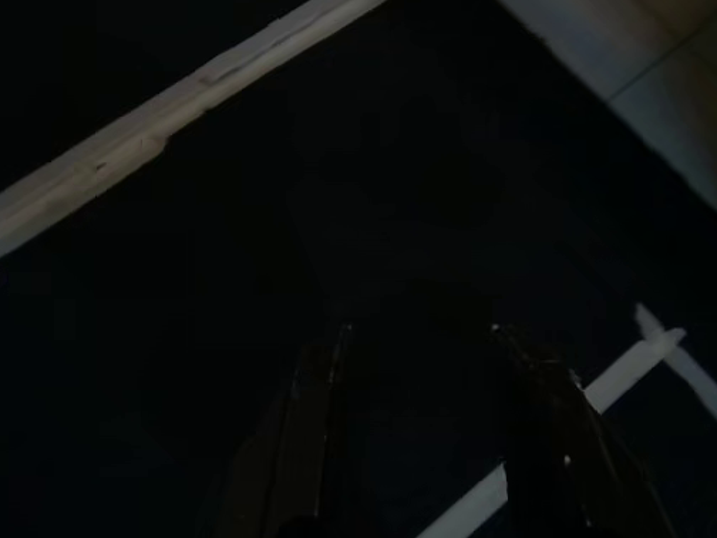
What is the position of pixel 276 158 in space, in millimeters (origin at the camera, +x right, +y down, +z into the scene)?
(-78, -107, 563)

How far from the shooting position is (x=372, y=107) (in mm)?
581

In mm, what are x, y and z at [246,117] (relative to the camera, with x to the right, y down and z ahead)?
(-110, -150, 576)

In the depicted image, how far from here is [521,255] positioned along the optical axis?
0.536 m

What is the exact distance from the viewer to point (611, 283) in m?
0.529

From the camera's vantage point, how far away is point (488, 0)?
62.2cm

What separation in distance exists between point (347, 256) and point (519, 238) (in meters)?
0.163

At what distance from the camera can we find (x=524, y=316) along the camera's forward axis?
519 mm

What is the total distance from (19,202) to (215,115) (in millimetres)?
199

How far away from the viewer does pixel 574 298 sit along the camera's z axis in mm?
525

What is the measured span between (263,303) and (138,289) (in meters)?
0.113

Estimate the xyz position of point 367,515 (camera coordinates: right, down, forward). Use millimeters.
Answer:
(8, 201, 468)

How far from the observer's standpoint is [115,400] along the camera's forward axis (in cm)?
49.2

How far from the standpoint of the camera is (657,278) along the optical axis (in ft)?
1.746

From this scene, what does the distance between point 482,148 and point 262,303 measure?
26.1cm

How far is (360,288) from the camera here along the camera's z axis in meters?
0.525

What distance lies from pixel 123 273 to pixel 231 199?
0.118 m

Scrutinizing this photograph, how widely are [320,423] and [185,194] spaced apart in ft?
1.663
